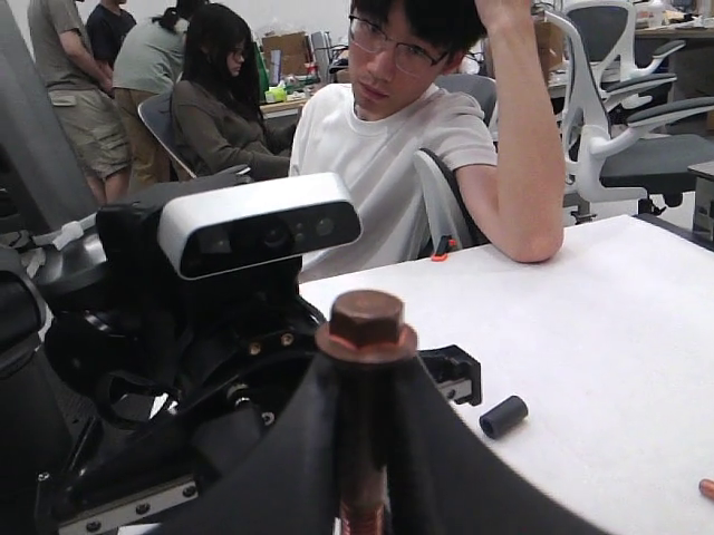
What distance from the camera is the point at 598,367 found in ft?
1.438

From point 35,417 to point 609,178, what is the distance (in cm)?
181.2

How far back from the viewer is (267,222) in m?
0.182

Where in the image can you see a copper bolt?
(363, 424)

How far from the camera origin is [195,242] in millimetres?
175

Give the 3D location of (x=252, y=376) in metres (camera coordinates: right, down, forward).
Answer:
(-0.038, 0.045, 0.185)

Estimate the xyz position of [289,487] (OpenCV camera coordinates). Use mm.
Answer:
(-9, 30, 68)

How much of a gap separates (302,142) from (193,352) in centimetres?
70.7

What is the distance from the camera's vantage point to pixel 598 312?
512 mm

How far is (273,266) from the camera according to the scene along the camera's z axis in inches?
7.93

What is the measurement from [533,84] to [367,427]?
55.5cm

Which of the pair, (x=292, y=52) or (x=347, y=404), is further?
(x=292, y=52)

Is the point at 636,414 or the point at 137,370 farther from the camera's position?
the point at 636,414

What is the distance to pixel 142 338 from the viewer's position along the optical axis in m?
0.235

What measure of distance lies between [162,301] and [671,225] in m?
0.644

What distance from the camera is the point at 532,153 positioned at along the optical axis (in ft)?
1.927

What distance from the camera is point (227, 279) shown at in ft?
0.651

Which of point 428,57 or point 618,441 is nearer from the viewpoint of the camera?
point 618,441
